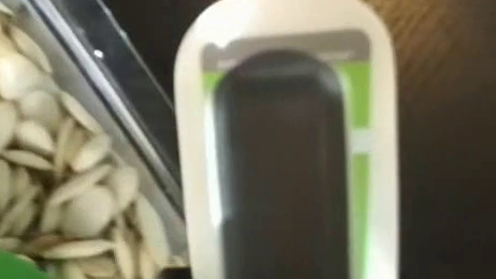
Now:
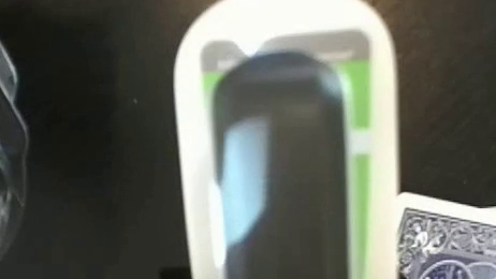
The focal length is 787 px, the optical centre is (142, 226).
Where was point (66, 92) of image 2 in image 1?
hidden
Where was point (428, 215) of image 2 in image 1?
out of view
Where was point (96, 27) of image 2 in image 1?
hidden
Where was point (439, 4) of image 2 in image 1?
out of view
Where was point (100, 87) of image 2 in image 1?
hidden
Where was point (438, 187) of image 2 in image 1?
out of view
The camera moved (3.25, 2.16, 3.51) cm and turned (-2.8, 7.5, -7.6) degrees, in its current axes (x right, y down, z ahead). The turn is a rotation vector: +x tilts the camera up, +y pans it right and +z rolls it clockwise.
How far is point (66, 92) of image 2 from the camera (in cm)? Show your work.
Match in image 1: hidden, so can't triangulate
Depth by eye ~ 23.8 cm
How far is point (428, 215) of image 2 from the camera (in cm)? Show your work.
Match in image 1: out of view, so can't triangulate
Depth by eye ~ 26.5 cm
